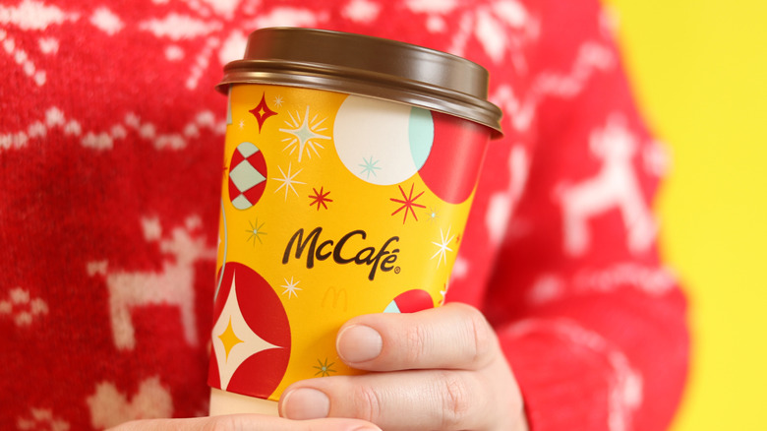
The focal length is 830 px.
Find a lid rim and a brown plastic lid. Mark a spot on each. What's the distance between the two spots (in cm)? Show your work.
Lid rim: pixel (382, 92), depth ≈ 26.4 cm
Brown plastic lid: pixel (366, 71), depth ≈ 26.2 cm
Difference across the image ≈ 0.8 cm
Depth difference = 26.4 − 26.2 = 0.2 cm
Total distance = √(difference across the image² + depth difference²) = √(0.8² + 0.2²) = 0.8 cm
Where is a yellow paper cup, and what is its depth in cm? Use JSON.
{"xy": [335, 197], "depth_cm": 27.3}
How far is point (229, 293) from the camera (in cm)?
29.2
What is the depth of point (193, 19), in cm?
33.9
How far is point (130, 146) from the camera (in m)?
0.33
